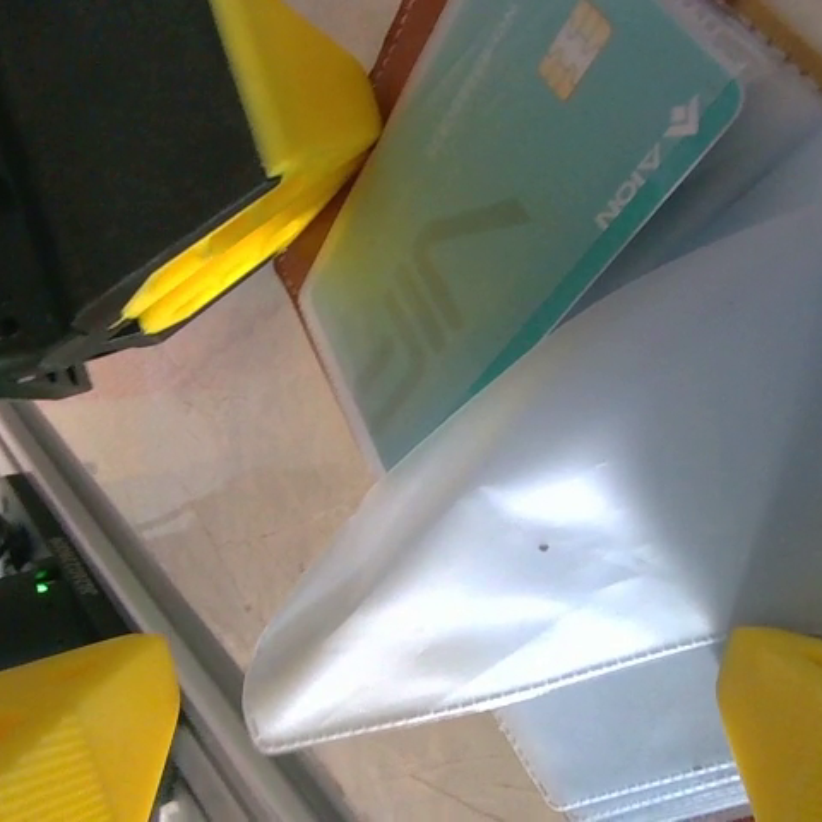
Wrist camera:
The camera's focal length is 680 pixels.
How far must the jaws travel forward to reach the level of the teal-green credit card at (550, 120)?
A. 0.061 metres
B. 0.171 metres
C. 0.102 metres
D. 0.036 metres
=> D
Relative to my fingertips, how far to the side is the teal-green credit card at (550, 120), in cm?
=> Right 1.4 centimetres.
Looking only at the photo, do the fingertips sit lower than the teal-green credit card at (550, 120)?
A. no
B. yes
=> B
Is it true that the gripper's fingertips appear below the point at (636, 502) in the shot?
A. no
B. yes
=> B
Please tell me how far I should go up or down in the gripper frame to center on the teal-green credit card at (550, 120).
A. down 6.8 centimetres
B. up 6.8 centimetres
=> B
